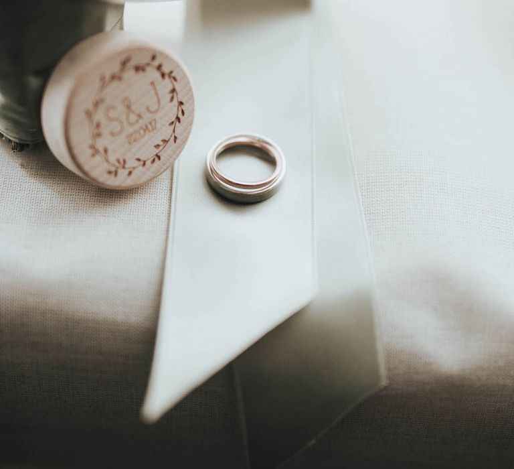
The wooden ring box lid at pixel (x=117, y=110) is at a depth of 9 inches.
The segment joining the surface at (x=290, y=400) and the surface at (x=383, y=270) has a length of 2 inches.
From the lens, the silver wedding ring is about 10 inches away.
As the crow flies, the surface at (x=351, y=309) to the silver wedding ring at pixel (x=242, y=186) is 2 inches.
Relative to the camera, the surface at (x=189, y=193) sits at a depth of 10 inches.
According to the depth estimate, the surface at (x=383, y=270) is 10 inches from the camera.
